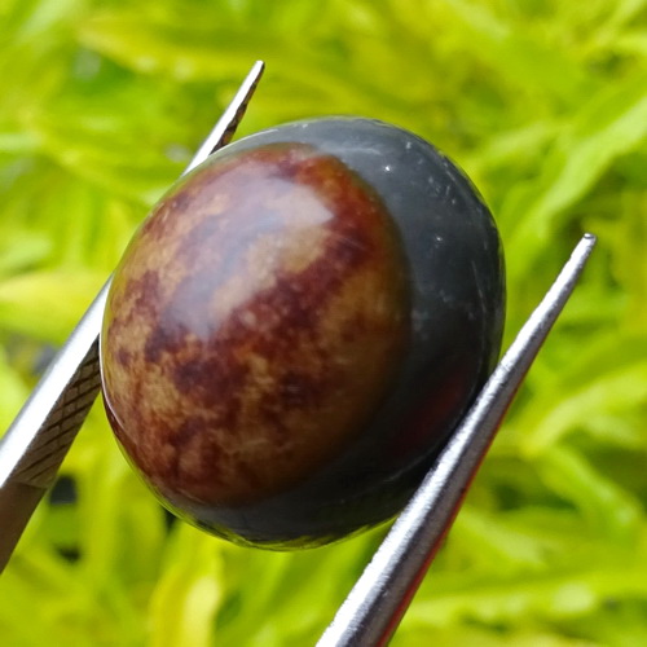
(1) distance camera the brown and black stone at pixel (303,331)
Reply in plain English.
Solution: Looks like 6.5 centimetres.
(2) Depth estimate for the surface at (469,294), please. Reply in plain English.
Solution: It's 6.9 centimetres away.
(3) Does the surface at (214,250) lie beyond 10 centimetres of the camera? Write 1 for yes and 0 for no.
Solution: 0
